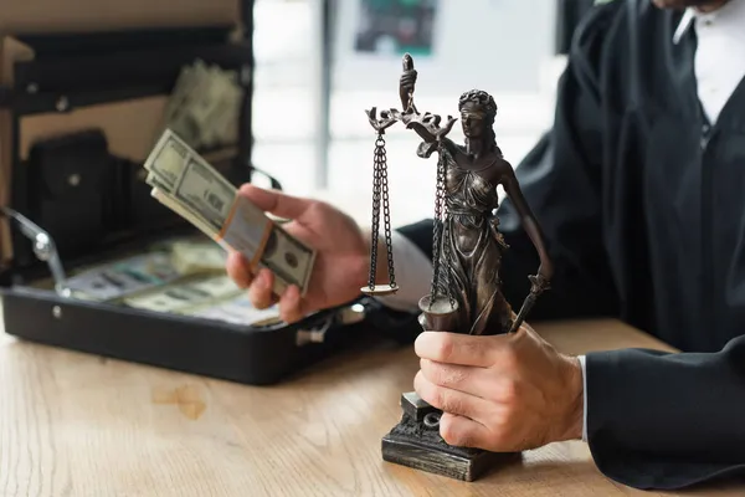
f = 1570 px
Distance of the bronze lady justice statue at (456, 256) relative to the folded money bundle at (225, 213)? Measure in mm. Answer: 292 mm
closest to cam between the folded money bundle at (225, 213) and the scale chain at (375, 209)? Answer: The scale chain
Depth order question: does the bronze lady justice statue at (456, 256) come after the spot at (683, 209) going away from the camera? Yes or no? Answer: No
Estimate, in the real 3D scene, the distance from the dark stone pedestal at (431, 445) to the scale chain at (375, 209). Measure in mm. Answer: 168 mm
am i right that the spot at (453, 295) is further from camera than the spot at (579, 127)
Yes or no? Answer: No
